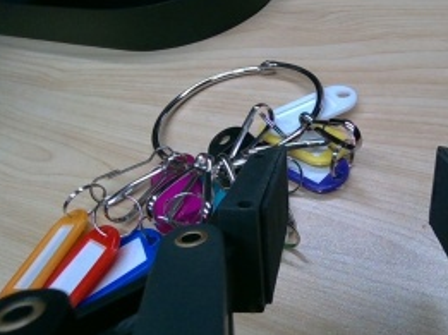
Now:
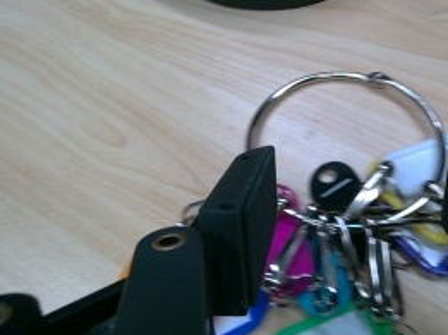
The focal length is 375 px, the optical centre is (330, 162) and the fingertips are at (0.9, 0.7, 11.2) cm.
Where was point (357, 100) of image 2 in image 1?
[254, 86]
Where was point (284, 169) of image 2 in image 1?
[190, 146]
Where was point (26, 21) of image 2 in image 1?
out of view
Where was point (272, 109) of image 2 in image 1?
[179, 107]
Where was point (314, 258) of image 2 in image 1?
[205, 194]
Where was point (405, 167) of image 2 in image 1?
[288, 114]
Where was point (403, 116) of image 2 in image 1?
[293, 88]
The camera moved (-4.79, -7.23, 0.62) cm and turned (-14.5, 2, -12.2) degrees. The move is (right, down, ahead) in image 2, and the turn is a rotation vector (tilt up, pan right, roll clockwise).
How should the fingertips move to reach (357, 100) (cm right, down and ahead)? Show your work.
Same point in image 1: (254, 86)
Lens distortion: small
With the camera's turn undone = (254, 86) rotated by (14.5, -2, 12.2) degrees = (263, -39)
Disparity in y = -39 - 100 = -139 px
Pixels from centre = -39 - 162 = -201 px
Depth = (focal length * move down - pixels from centre * move ahead) / disparity = (375 * (-7.23) - (-201) * 0.62) / (-139) = (-2711.25 - (-124.62)) / (-139) = -2586.63 / (-139) = 18.6 cm
Right of the camera = (x - centre x) * depth / focal length = (357 - 330) * 18.6 / 375 = 1.3 cm
Down from the camera = (y - centre y) * depth / focal length = (100 - 162) * 18.6 / 375 = -3.1 cm
From the fingertips = (right, down, depth) - fingertips = (1.3, -3.1, 18.6) - (0.9, 0.7, 11.2) = (0.4, -3.8, 7.4) cm
Is that point where the fingertips would close? no
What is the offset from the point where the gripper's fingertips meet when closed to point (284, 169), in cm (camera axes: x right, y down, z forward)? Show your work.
Same point in image 1: (190, 146)
Lens distortion: small
With the camera's turn undone = (190, 146) rotated by (14.5, -2, 12.2) degrees = (184, 14)
Disparity in y = 14 - 169 = -155 px
Pixels from centre = 14 - 162 = -148 px
Depth = (focal length * move down - pixels from centre * move ahead) / disparity = (375 * (-7.23) - (-148) * 0.62) / (-155) = (-2711.25 - (-91.76)) / (-155) = -2619.49 / (-155) = 16.9 cm
Right of the camera = (x - centre x) * depth / focal length = (284 - 330) * 16.9 / 375 = -2.1 cm
Down from the camera = (y - centre y) * depth / focal length = (169 - 162) * 16.9 / 375 = 0.3 cm
From the fingertips = (right, down, depth) - fingertips = (-2.1, 0.3, 16.9) - (0.9, 0.7, 11.2) = (-3.0, -0.4, 5.7) cm
Is that point where the fingertips would close? no
